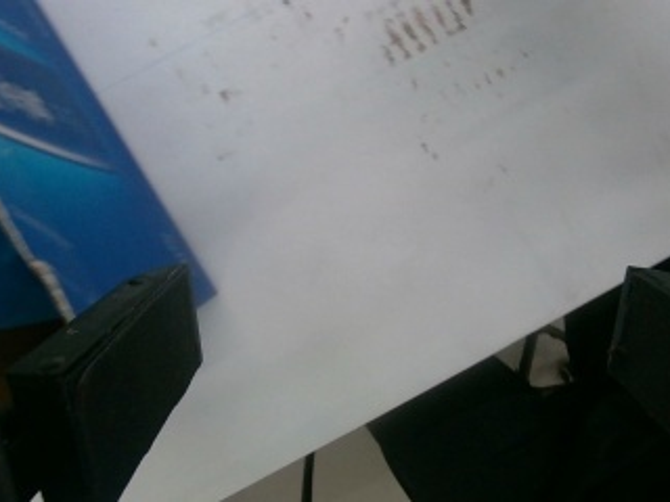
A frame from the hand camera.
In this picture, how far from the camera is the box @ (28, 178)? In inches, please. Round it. about 7 inches
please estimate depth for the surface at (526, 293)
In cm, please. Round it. about 34 centimeters
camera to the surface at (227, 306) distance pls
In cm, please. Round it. about 33 centimeters
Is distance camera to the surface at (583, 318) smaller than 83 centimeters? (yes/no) yes
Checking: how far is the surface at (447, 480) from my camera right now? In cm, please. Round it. about 45 centimeters
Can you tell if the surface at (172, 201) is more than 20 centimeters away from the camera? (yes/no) yes
